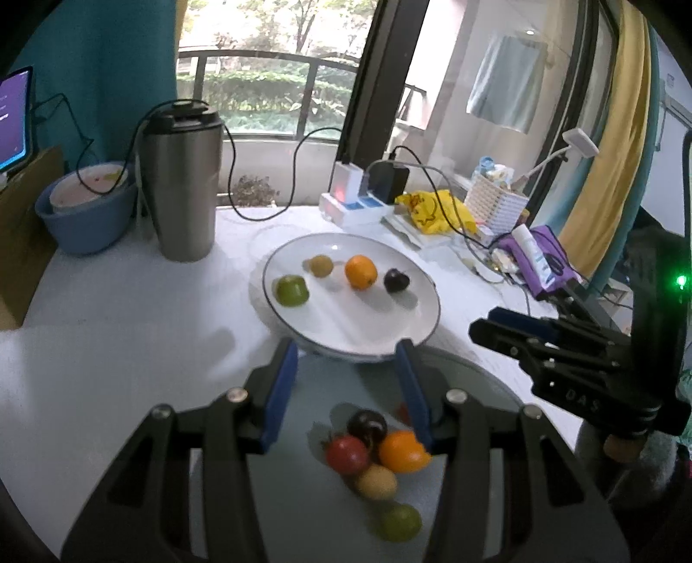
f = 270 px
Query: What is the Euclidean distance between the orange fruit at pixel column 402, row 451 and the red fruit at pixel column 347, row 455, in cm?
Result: 3.5 cm
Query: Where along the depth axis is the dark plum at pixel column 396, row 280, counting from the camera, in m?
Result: 0.282 m
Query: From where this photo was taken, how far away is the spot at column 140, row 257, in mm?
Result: 247 mm
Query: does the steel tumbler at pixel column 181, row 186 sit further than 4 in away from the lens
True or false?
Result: true
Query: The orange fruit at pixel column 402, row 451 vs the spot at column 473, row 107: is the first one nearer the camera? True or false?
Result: true
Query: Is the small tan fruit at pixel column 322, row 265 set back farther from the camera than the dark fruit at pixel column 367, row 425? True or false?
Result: true
